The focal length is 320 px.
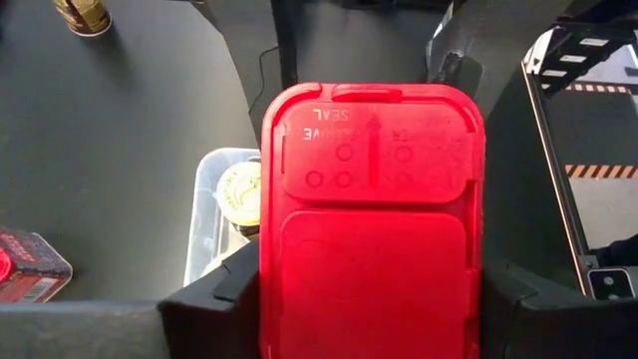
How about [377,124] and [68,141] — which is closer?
[377,124]

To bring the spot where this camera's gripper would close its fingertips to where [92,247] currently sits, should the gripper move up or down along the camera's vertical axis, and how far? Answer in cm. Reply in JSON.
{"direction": "down", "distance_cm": 4.6}

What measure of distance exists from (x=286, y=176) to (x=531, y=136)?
19.11 inches

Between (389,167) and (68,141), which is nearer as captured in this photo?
(389,167)

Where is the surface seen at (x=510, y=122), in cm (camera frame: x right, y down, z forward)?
(26.3, -8.4, 44.6)

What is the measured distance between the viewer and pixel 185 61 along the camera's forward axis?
1.343 feet

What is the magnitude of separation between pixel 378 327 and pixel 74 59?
48.5cm

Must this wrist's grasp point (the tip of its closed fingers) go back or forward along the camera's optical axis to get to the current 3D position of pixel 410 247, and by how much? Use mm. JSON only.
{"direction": "back", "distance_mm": 46}

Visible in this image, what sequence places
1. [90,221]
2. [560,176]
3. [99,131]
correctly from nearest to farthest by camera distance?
[90,221] → [99,131] → [560,176]

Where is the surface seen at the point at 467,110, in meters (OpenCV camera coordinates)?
(0.029, -0.015, 0.065)

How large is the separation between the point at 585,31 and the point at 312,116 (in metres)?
0.704

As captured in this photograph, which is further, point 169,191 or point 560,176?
point 560,176

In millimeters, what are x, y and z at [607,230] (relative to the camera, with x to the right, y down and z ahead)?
(1221, 206, 1364)

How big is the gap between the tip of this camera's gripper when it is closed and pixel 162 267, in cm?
28.1

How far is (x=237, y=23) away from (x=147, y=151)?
0.328 metres

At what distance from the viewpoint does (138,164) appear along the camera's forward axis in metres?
0.356

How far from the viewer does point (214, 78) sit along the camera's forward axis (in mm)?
407

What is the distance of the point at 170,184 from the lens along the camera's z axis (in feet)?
1.158

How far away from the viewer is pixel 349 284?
64 mm

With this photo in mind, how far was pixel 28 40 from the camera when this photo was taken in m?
0.388

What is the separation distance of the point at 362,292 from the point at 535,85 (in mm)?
545

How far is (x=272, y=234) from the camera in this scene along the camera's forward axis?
67 millimetres

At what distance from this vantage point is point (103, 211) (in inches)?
13.12

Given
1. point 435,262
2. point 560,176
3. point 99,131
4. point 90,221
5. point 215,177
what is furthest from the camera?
point 560,176

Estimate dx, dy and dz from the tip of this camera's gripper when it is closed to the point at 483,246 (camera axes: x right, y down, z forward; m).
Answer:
(0.180, 0.056, 0.267)

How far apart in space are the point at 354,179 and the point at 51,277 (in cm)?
33.9

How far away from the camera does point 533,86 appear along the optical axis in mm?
477
